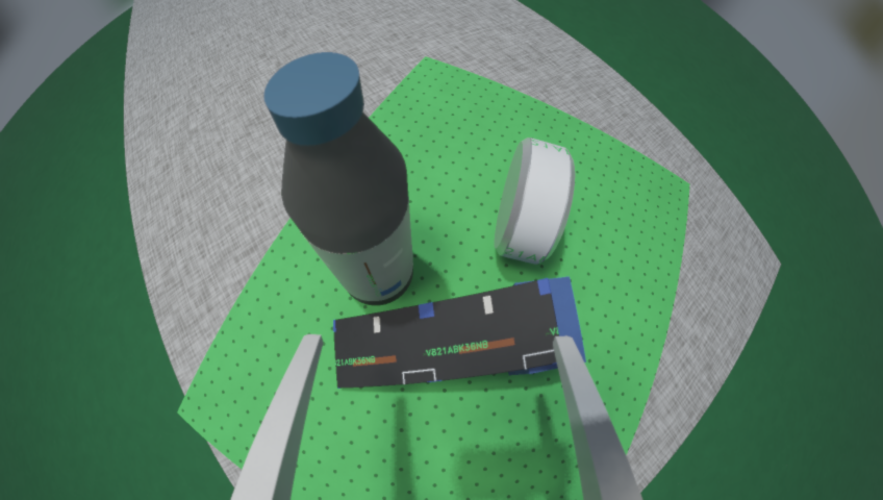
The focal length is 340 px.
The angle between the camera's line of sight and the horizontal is 68 degrees.
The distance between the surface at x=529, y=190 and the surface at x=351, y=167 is 5 inches.
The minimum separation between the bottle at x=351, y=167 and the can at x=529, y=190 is 2 inches.
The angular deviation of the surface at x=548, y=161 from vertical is 85 degrees.
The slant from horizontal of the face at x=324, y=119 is 90 degrees.
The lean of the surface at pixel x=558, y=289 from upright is 90 degrees.
